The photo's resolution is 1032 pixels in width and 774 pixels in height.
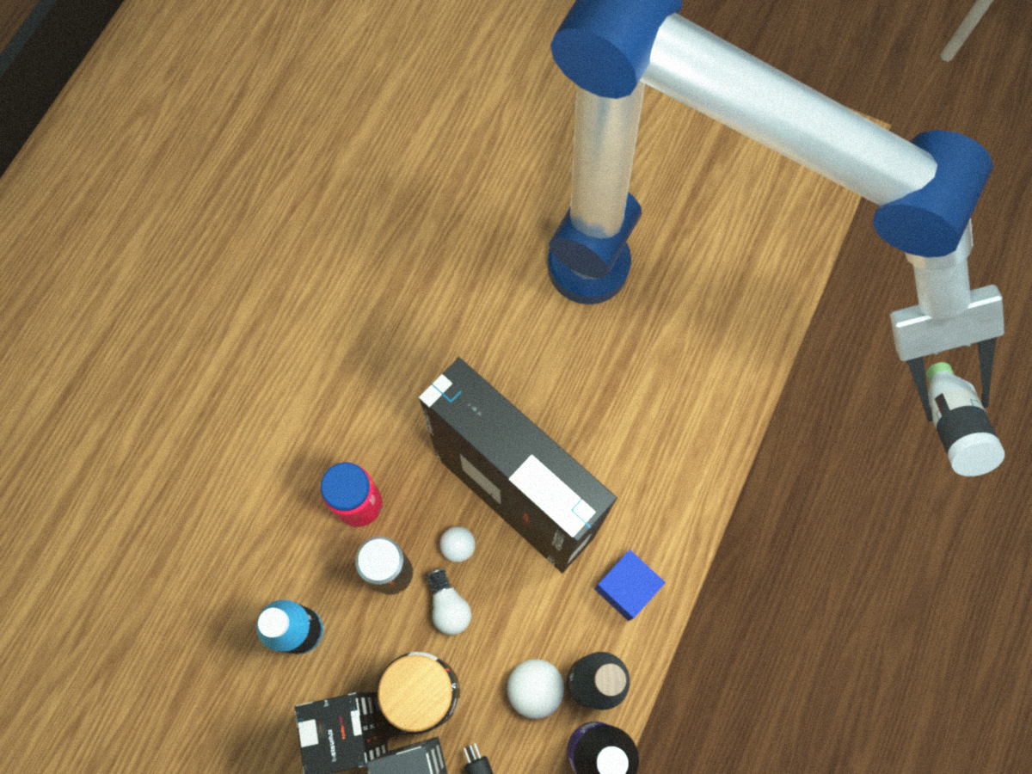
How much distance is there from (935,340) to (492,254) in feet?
1.88

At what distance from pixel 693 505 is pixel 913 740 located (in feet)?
3.06

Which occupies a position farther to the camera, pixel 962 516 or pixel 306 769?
pixel 962 516

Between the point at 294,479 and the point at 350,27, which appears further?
the point at 350,27

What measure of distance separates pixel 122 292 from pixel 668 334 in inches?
28.77

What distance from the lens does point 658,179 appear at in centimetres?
139.7

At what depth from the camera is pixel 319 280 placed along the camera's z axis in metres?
1.35

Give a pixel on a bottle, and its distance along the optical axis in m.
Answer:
(602, 750), 0.998 m

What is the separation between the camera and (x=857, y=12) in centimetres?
231.9

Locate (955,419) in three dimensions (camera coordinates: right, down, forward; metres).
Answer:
(0.508, 0.037, 1.160)

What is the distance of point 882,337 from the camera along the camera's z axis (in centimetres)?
208.7

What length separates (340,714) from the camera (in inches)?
39.45

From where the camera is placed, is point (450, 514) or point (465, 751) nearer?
point (465, 751)

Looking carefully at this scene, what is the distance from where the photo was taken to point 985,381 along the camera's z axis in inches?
45.49

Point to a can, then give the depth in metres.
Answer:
(383,565), 1.106 metres

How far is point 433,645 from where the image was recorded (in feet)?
3.97

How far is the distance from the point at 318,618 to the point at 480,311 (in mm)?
444

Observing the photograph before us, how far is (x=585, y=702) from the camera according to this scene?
3.473 feet

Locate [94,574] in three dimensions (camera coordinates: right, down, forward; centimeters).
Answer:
(-51.8, 23.1, 123.2)
